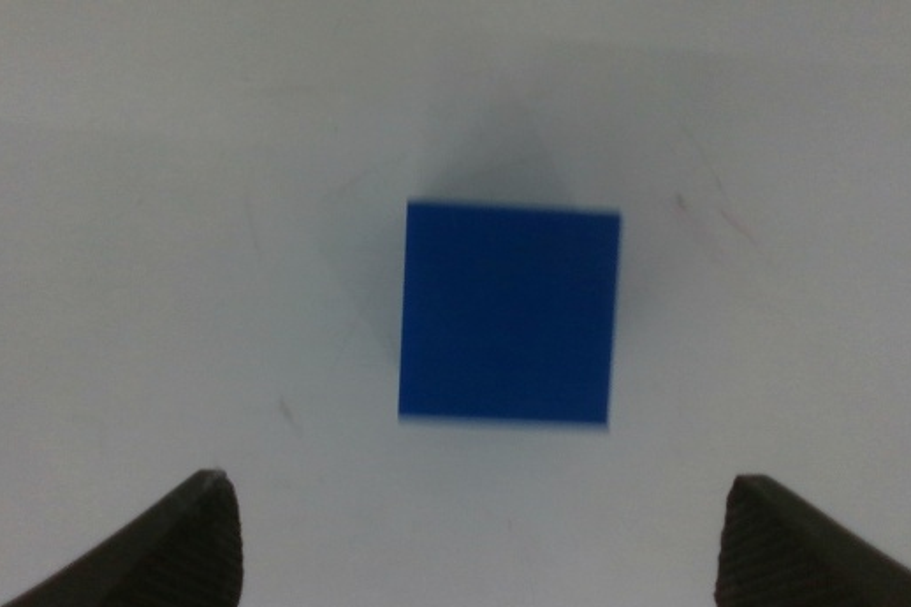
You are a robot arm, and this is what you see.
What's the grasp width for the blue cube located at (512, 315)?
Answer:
0.050 m, roughly.
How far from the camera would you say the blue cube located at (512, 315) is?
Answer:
It's 0.186 m away.
